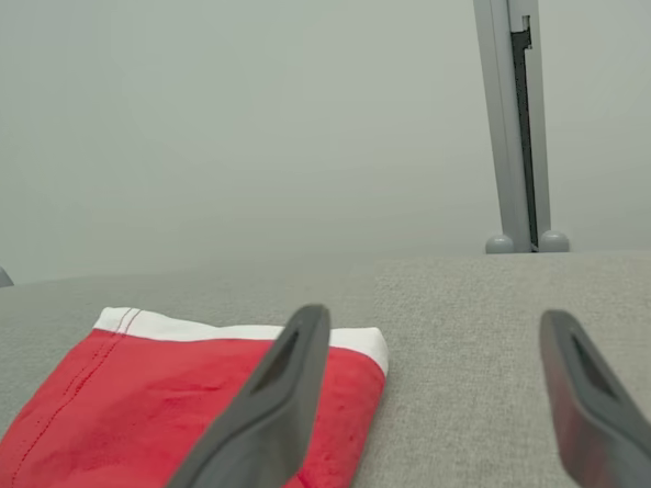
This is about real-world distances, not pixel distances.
> Find the distance between the point at [254, 341] and the point at [40, 378].
7.9 inches
> How far is the point at [367, 311] beyond the point at [254, 341] as seen from the camera?
3.4 inches
> Which is nearest the camera out of the point at [132, 423] and the point at [133, 343]?
the point at [132, 423]
